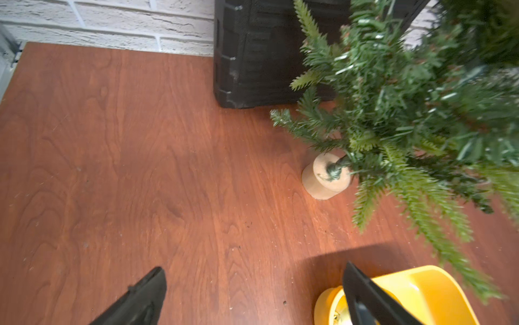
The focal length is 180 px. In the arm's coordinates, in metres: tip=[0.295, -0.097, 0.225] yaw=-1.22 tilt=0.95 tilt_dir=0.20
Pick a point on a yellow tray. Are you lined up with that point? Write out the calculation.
Yellow tray: at (424, 288)
Where the gripper would land if lowered vertically: (228, 268)
Error right in the picture ≈ 0.350 m
Error up in the picture ≈ -0.032 m
Picture right, in the arm's axes = (cos(yaw), sin(yaw)) = (cos(-1.22), sin(-1.22)) = (0.344, -0.939)
Picture up, in the arm's axes = (-sin(yaw), cos(yaw)) = (0.939, 0.344)
Move = error right * picture right + error up * picture up = 0.350 * (0.344, -0.939) + (-0.032) * (0.939, 0.344) = (0.090, -0.340) m
New position = tip + move = (0.295, -0.097) + (0.090, -0.340) = (0.385, -0.437) m
Length of the move = sqrt(0.090^2 + (-0.340)^2) = 0.352 m
Lined up (within 0.02 m)? 0.352 >= 0.02, so no
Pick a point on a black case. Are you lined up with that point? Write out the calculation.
Black case: at (258, 34)
Where the gripper would land if lowered vertically: (228, 268)
Error right in the picture ≈ 0.015 m
Error up in the picture ≈ 0.282 m
Picture right, in the arm's axes = (cos(yaw), sin(yaw)) = (cos(-1.22), sin(-1.22)) = (0.344, -0.939)
Picture up, in the arm's axes = (-sin(yaw), cos(yaw)) = (0.939, 0.344)
Move = error right * picture right + error up * picture up = 0.015 * (0.344, -0.939) + 0.282 * (0.939, 0.344) = (0.270, 0.083) m
New position = tip + move = (0.295, -0.097) + (0.270, 0.083) = (0.565, -0.014) m
Length of the move = sqrt(0.270^2 + 0.083^2) = 0.282 m
Lined up (within 0.02 m)? 0.282 >= 0.02, so no
